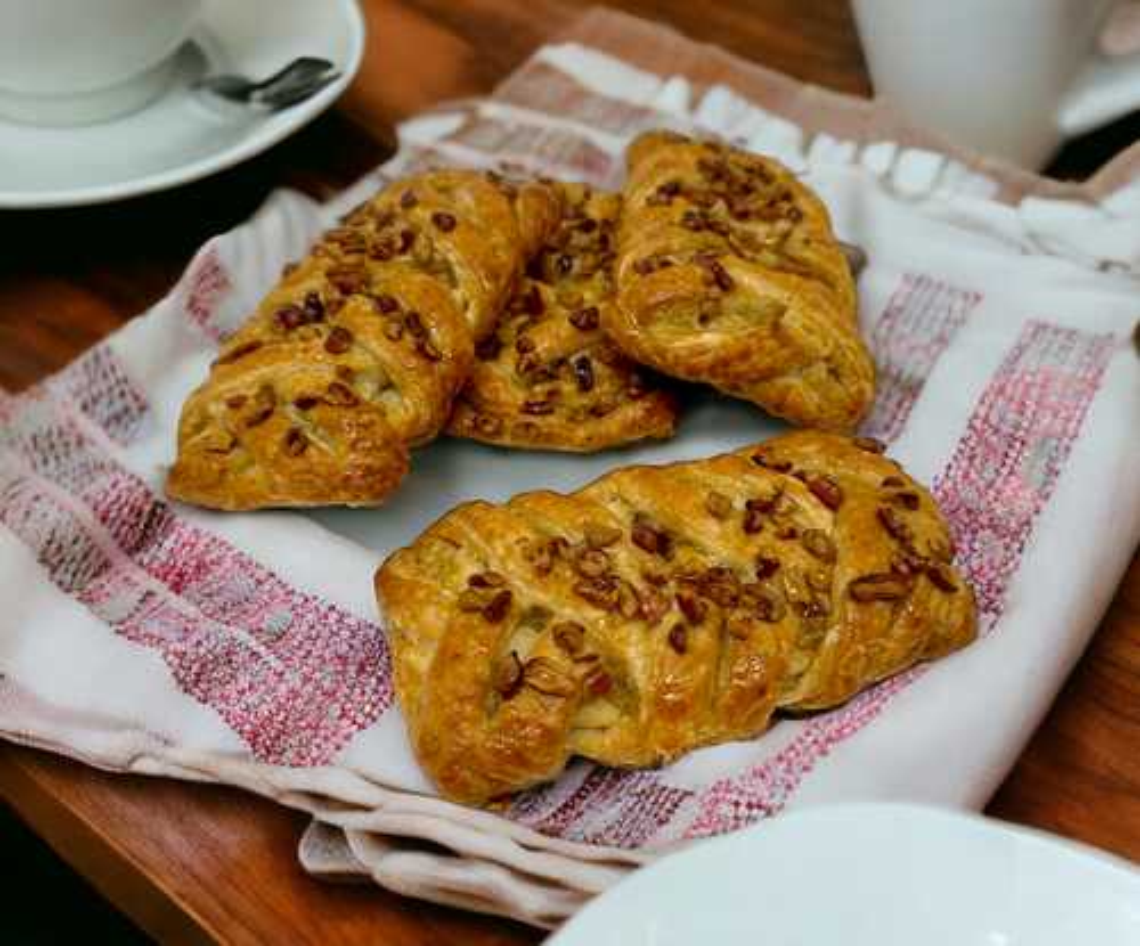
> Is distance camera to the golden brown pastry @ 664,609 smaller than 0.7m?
Yep
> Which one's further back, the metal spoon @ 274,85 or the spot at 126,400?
the metal spoon @ 274,85
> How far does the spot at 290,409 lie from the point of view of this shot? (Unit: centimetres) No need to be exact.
The spot at 290,409 sits about 55cm away.
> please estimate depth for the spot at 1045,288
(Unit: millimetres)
It's about 615mm away.
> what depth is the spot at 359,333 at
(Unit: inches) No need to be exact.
That's 22in.
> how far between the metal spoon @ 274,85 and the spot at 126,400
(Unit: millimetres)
Roughly 137mm in a straight line.
